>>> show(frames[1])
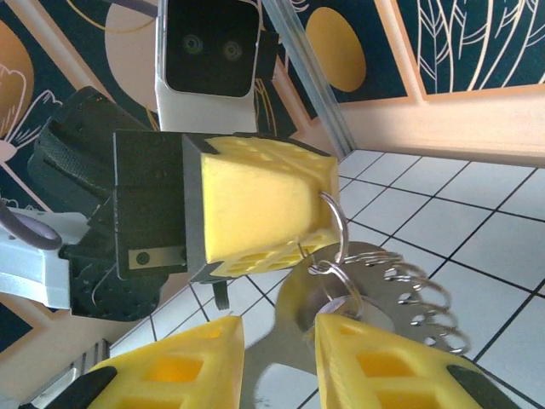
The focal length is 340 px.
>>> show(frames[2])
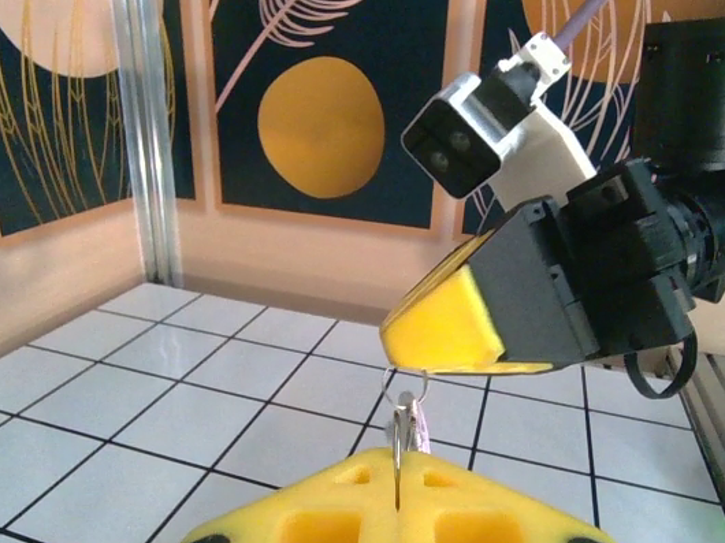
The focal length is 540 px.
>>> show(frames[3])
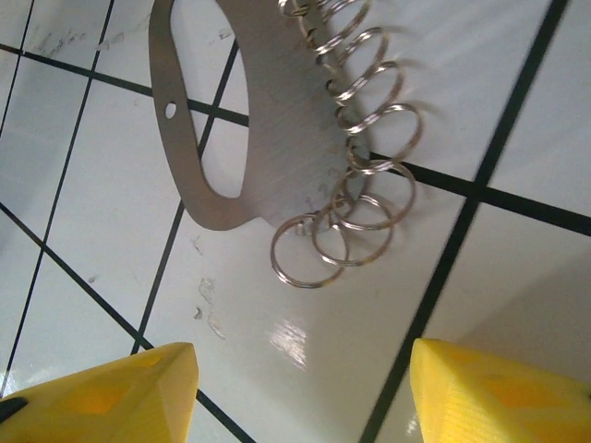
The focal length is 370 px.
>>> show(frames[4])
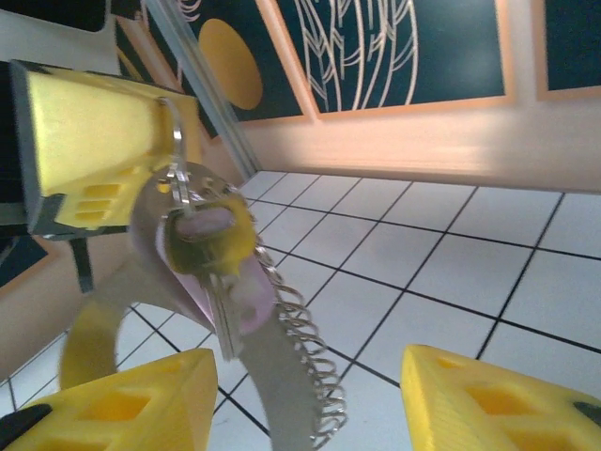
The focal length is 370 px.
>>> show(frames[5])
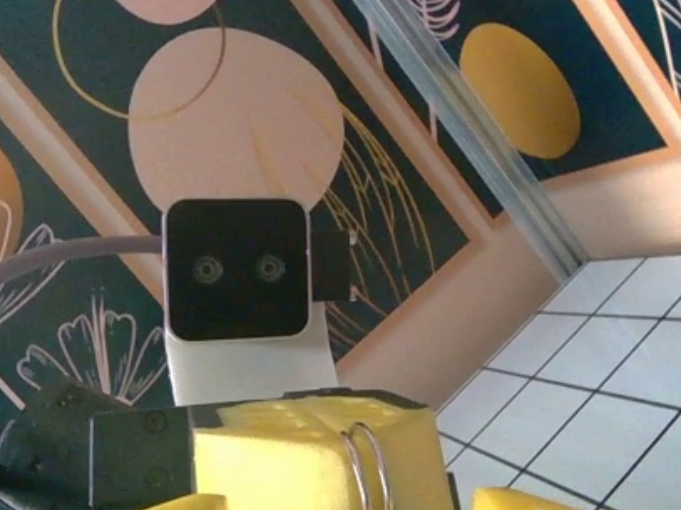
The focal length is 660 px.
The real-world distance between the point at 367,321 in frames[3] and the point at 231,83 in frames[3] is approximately 9.9 cm.
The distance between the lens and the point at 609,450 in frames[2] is 47.3 cm.
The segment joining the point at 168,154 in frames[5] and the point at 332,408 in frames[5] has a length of 65.7 cm.
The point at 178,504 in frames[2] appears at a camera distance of 40.4 cm.
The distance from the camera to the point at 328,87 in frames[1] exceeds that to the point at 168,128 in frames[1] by 63.5 cm.
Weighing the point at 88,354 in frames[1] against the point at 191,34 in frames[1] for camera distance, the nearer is the point at 191,34 in frames[1].
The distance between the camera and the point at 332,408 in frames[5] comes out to 14.6 cm.
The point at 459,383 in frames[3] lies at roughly 6.8 cm from the camera.
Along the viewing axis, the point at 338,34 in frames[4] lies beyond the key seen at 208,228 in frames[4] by 42.5 cm.
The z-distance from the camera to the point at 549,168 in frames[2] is 23.2 cm.
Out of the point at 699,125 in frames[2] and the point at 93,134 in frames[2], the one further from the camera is the point at 93,134 in frames[2].
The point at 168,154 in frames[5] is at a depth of 75.6 cm.
